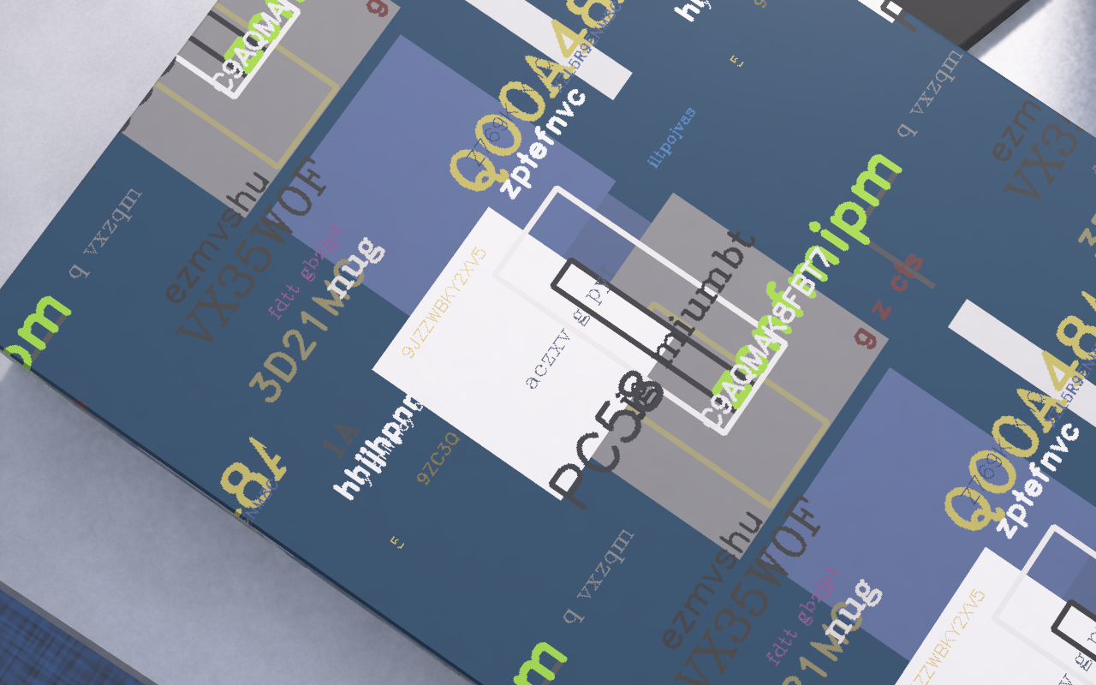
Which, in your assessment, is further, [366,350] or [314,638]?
[314,638]

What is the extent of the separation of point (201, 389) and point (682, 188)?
131 mm

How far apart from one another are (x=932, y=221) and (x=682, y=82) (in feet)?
0.24

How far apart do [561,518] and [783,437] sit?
0.194ft

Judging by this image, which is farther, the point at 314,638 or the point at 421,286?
the point at 314,638

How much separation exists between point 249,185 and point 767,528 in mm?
156

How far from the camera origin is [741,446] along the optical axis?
573 millimetres

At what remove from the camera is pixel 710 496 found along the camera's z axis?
1.873ft

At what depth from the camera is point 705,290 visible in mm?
580

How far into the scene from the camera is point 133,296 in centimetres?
57.5

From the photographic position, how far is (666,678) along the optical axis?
563 mm

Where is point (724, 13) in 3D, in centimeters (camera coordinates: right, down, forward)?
(4.5, -8.5, 59.2)

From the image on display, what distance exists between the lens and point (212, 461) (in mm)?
569

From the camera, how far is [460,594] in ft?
1.85

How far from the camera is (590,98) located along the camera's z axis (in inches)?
23.11

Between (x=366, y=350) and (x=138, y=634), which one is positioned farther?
(x=138, y=634)

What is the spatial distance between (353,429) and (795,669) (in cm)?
12.4

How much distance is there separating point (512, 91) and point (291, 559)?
14.0 centimetres

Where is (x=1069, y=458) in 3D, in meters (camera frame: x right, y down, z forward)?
(0.130, 0.029, 0.575)

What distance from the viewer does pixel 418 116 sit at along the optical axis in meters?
0.58

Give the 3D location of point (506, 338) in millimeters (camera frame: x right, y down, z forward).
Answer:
(-10, -1, 576)
